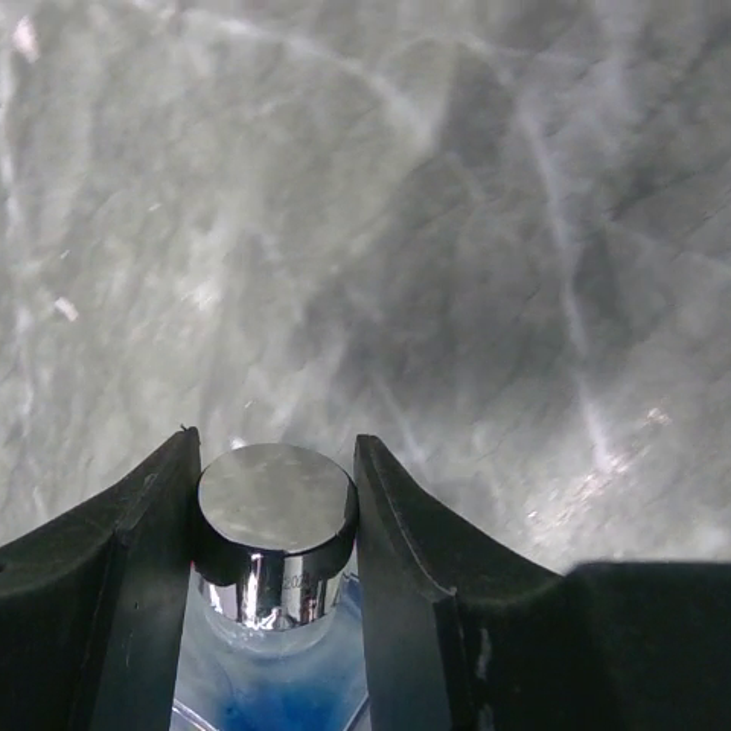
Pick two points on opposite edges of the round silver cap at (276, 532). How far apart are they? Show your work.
Actual size ≈ 3.7 cm
Endpoints: (272, 630), (280, 444)
Apparent size = √((280 - 272)² + (630 - 444)²) = 186 px
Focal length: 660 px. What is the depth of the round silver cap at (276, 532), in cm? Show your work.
Depth = focal length × actual size / apparent size = 660 × 3.7 / 186 = 13.1 cm
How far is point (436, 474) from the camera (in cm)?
16.9
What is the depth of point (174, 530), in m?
0.110
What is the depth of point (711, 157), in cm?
11.8
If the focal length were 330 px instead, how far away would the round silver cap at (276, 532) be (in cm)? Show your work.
Depth = focal length × actual size / apparent size = 330 × 3.7 / 186 = 6.6 cm
